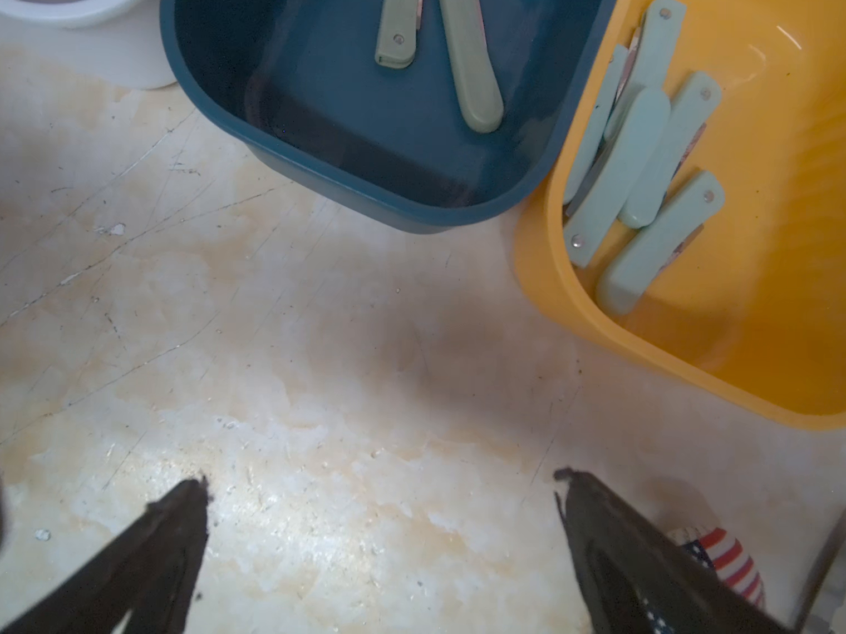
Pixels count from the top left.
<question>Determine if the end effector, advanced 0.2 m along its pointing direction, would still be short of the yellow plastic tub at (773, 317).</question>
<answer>No.</answer>
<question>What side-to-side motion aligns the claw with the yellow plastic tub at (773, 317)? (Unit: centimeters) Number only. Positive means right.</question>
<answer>21.4</answer>
